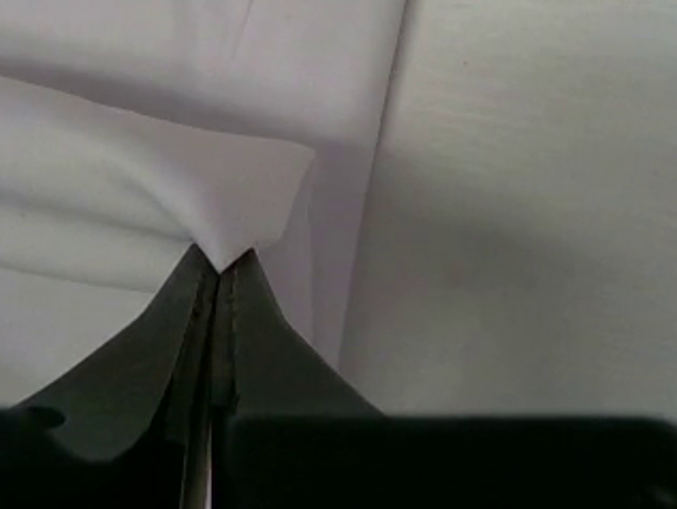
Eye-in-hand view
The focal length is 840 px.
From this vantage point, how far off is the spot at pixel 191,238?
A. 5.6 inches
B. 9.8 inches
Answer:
A
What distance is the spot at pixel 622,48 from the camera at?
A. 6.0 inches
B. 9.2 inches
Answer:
B
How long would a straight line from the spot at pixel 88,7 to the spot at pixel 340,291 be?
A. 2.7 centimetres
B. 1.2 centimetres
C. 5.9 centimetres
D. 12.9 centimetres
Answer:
D
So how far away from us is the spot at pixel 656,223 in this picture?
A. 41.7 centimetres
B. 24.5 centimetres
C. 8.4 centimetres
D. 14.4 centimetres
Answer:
B
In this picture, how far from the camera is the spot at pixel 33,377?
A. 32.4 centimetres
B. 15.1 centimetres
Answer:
A
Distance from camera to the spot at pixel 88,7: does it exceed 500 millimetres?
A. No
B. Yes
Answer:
A
